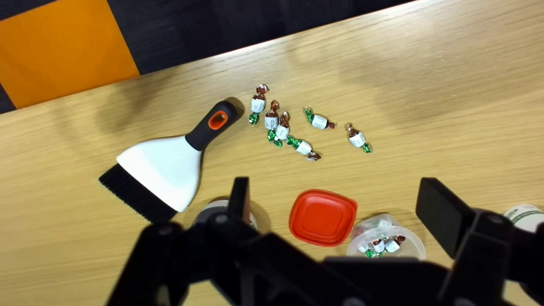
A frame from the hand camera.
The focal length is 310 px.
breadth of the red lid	11.5 cm
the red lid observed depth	57.4 cm
